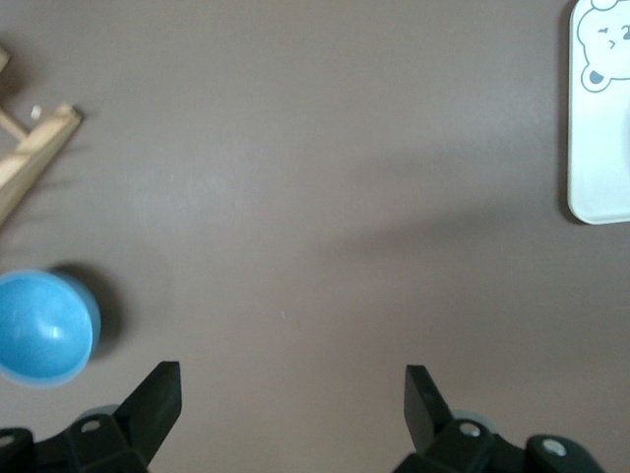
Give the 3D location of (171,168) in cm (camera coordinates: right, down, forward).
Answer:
(-17.5, -8.6, 45.6)

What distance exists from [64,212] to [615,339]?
72.0cm

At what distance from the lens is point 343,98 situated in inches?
17.50

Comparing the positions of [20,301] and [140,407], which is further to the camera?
[20,301]

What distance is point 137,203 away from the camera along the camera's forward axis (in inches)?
18.22

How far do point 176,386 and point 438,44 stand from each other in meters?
0.446

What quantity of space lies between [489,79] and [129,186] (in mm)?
446

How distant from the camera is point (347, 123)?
1.473 feet

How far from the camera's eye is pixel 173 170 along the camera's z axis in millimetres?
457

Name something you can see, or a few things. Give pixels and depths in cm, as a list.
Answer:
- blue bowl (40, 330): 47.1 cm

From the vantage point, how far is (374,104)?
44.6 centimetres

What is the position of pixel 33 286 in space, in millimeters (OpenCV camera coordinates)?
(-339, 54, 451)

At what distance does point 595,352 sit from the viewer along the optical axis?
19.61 inches

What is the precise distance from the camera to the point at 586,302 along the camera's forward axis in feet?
1.597

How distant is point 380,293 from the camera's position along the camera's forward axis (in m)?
0.482

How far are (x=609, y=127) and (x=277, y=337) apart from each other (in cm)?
47.7

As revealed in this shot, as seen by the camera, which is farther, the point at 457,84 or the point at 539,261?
the point at 539,261

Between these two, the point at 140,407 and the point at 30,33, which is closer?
the point at 140,407
